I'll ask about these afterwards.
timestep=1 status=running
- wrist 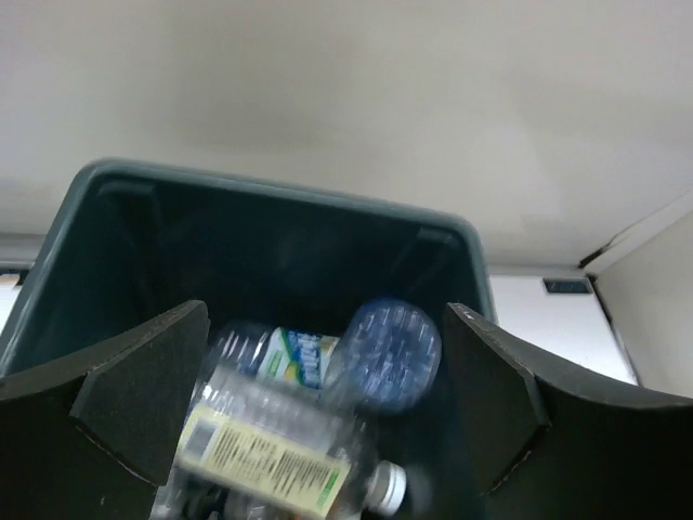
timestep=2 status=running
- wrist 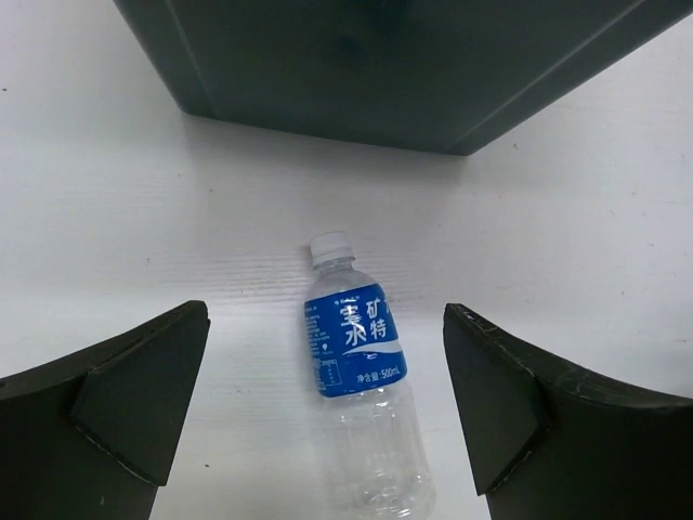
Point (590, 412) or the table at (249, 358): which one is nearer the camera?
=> point (590, 412)
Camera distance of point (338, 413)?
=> approx. 32.6 centimeters
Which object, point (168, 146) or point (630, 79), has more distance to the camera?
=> point (630, 79)
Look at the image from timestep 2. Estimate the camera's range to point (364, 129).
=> approx. 33.3 centimeters
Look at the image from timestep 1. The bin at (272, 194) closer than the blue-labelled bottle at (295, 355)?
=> yes
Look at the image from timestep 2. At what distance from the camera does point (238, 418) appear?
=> approx. 32.7 centimeters
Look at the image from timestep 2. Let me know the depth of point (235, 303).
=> approx. 33.8 centimeters
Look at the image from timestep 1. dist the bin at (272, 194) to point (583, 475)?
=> approx. 29.6 centimeters
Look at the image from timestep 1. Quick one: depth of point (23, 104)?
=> approx. 44.0 centimeters
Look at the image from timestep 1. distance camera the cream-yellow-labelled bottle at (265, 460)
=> approx. 33.9 centimeters
